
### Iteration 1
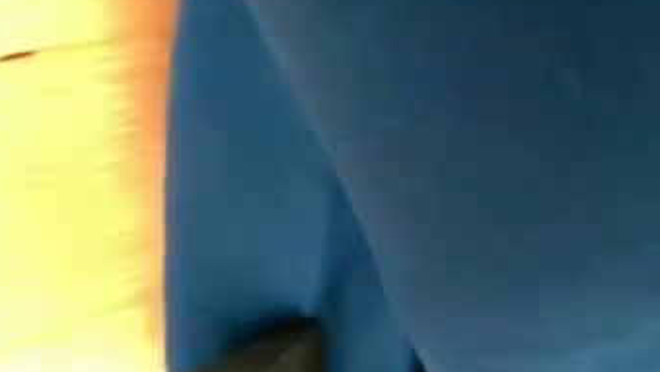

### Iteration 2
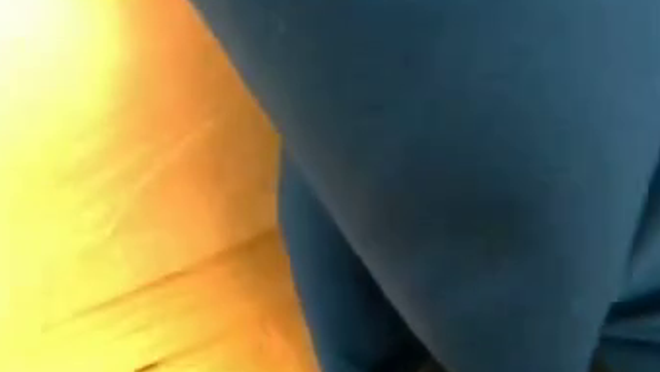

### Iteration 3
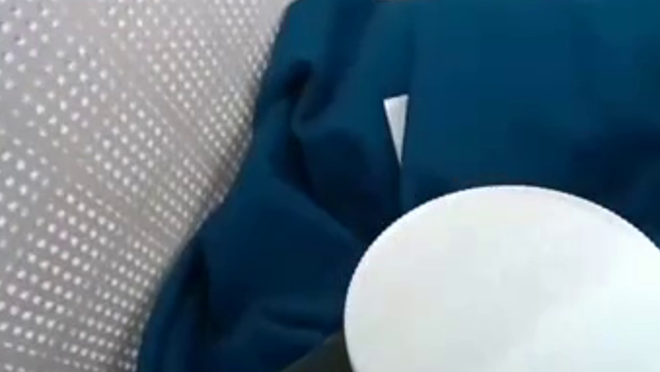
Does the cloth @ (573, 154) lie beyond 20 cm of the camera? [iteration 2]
no
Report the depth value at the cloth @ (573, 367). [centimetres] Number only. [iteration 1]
7.2
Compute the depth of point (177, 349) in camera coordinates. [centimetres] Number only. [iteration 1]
9.0
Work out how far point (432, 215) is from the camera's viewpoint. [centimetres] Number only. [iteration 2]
9.1
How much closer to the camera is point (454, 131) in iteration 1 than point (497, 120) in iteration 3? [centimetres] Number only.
10.0
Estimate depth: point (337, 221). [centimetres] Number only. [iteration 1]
8.8
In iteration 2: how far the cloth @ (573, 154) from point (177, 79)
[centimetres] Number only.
6.0
